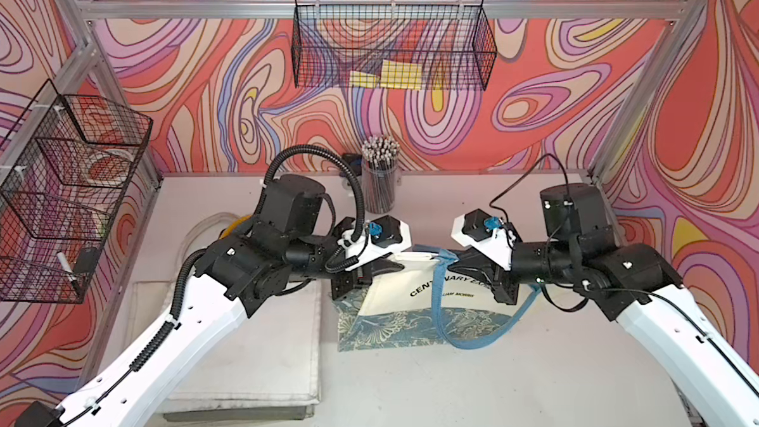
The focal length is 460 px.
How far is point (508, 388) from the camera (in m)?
0.88
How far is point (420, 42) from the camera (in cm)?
99.7
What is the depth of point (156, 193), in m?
1.23
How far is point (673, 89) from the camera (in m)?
0.99
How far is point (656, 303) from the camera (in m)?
0.48
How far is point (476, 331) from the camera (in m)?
0.91
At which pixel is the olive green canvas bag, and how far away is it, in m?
(213, 414), 0.807 m
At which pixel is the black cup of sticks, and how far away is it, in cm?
(381, 154), 101.7 cm
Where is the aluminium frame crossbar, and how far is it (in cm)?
(135, 6), 91.0 cm
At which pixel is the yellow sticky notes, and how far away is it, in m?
(393, 74), 0.933 m
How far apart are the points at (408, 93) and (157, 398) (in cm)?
86.6
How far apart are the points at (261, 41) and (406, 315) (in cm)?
64.8
